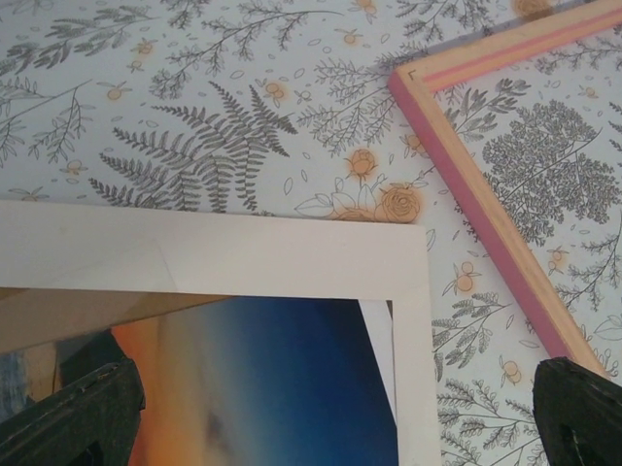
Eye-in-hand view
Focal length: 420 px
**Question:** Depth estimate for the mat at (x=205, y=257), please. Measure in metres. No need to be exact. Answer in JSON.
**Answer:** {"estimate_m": 0.25}

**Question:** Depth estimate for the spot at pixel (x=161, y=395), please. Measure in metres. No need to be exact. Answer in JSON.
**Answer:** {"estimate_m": 0.23}

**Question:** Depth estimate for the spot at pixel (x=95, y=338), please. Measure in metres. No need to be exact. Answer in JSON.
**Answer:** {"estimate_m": 0.23}

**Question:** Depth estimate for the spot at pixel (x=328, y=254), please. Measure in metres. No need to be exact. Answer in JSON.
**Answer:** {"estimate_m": 0.26}

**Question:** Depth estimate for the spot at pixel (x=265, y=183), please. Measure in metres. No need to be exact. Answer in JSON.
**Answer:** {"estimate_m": 0.28}

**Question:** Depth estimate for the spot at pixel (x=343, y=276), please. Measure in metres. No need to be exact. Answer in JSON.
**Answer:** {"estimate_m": 0.26}

